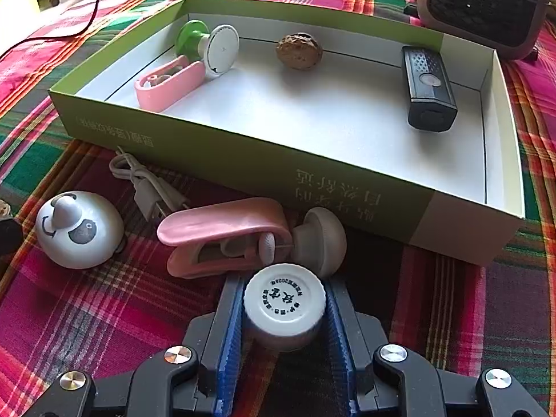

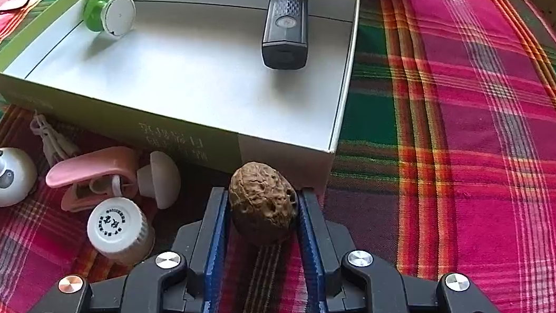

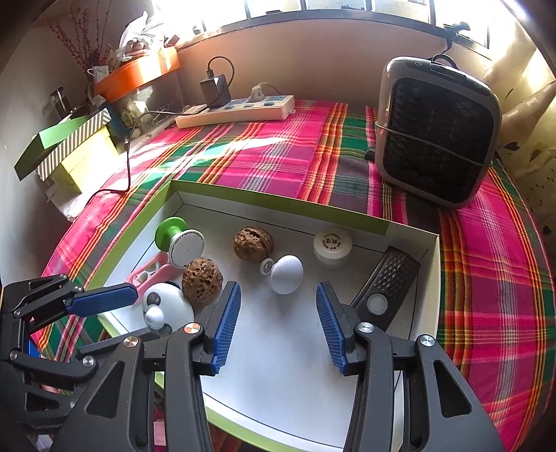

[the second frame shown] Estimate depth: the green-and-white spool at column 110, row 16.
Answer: The green-and-white spool at column 110, row 16 sits about 21.9 centimetres away.
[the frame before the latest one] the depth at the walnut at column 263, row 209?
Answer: Approximately 10.4 centimetres.
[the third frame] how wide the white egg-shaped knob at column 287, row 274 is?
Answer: About 2.2 centimetres.
